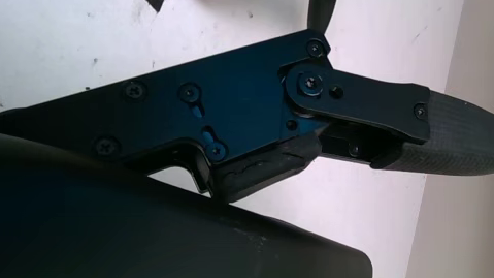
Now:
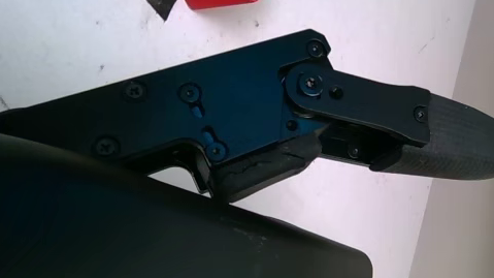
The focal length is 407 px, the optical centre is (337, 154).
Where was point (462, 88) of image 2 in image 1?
[455, 79]
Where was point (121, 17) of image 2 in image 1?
[113, 9]
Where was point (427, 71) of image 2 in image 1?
[420, 62]
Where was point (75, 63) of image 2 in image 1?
[68, 57]
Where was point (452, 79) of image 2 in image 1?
[444, 69]
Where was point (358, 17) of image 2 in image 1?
[351, 7]
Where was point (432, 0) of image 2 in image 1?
out of view
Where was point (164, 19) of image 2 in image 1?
[157, 10]
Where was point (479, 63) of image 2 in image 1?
[470, 53]
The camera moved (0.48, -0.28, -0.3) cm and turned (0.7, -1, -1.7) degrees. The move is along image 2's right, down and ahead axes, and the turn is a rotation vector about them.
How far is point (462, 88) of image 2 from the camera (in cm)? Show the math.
In image 1: (455, 79)
Lens distortion: small
Corrected for the turn = (455, 79) rotated by (-0.7, 1, 1.7) degrees = (465, 87)
Disparity in x = 465 - 462 = 3 px, too small to triangulate
Depth by eye: about 107.4 cm
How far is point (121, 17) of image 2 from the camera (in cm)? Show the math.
In image 1: (113, 9)
Lens distortion: small
Corrected for the turn = (113, 9) rotated by (-0.7, 1, 1.7) degrees = (127, 10)
Disparity in y = 10 - 17 = -7 px, too small to triangulate
Depth by eye: about 20.5 cm
